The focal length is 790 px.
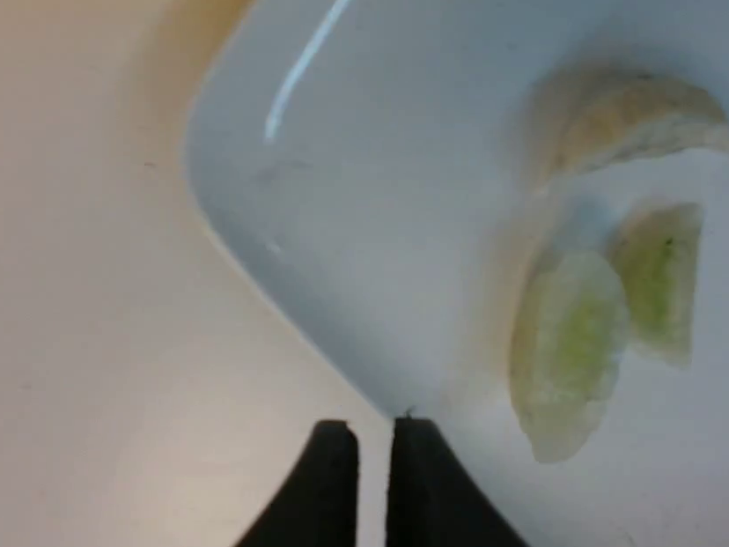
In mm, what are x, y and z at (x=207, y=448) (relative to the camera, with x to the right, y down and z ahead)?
(-50, 56, 253)

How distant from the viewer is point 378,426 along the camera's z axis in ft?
0.828

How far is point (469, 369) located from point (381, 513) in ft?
0.182

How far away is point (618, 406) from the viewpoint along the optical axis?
25.4 centimetres

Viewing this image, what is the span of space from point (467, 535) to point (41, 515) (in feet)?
0.699

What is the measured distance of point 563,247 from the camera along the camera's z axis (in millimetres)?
243

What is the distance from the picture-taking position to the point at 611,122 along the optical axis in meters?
0.227

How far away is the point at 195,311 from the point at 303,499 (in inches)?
6.44

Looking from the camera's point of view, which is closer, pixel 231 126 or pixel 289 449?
pixel 231 126

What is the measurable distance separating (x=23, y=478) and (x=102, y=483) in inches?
0.99

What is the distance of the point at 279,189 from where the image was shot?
9.36 inches

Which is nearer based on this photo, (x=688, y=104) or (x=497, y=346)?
(x=688, y=104)

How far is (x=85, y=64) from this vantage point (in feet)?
0.765

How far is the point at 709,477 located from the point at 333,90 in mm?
171

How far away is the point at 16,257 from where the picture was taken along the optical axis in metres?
0.242

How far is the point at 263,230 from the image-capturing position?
0.785ft

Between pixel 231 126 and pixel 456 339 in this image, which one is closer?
pixel 231 126

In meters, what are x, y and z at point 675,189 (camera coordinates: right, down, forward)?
(0.095, -0.025, 0.244)

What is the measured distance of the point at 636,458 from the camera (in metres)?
0.256

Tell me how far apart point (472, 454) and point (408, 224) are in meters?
0.077

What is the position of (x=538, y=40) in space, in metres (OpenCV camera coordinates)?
(0.051, -0.068, 0.234)
